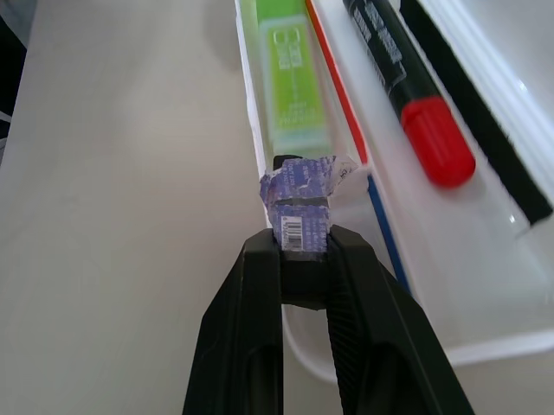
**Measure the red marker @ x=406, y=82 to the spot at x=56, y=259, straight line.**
6.3 inches.

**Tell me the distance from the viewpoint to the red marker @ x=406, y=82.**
5.3 inches.

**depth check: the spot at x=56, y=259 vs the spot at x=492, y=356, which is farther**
The spot at x=56, y=259.

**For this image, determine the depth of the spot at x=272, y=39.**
6.2 inches.

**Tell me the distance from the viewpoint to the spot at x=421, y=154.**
5.0 inches.

